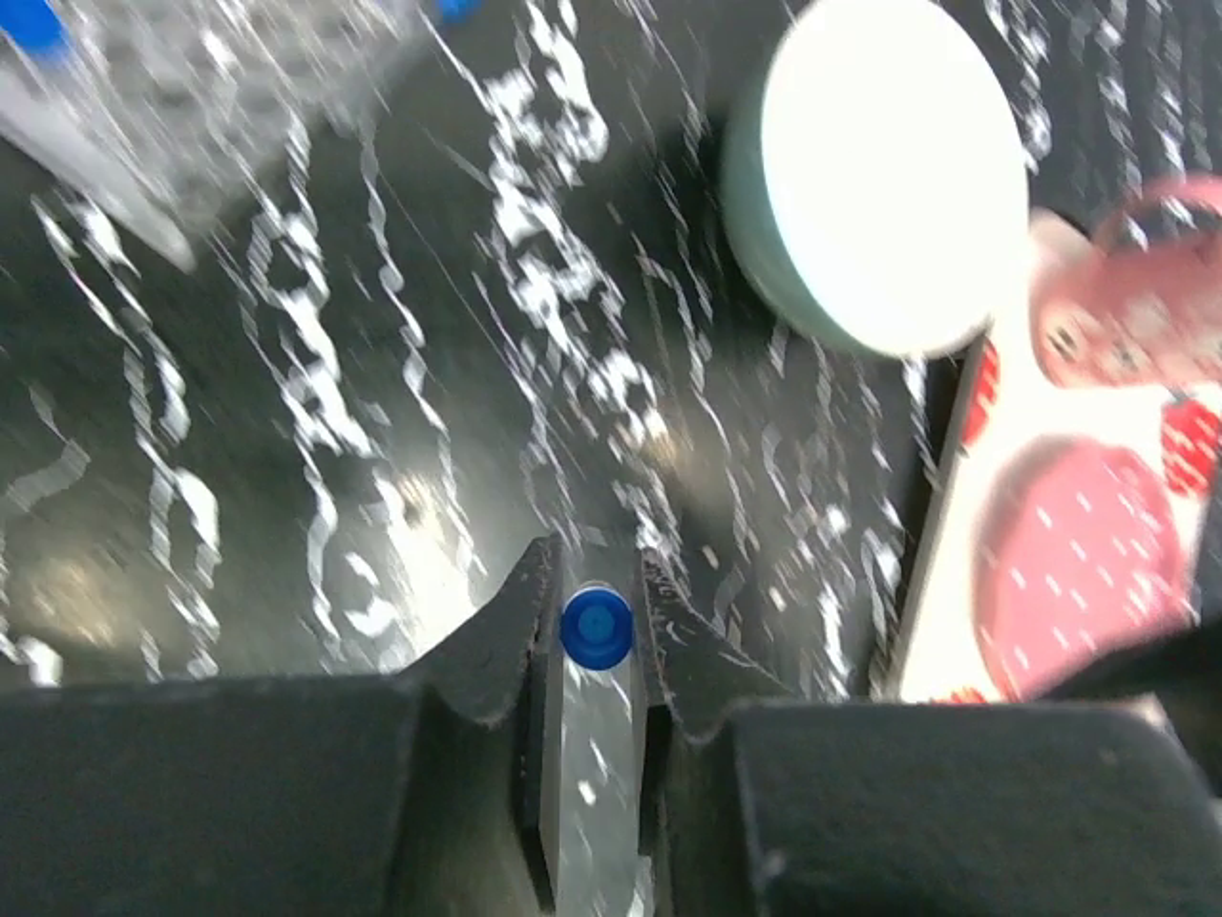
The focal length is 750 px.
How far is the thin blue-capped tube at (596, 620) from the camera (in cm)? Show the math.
Actual size ≈ 1.4 cm
Endpoints: (596, 585), (596, 671)
Apparent size = 671 - 585 = 86 px
Depth = focal length × actual size / apparent size = 750 × 1.4 / 86 = 12.2 cm
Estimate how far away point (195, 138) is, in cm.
26.8
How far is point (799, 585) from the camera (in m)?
0.40
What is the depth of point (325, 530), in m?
0.29
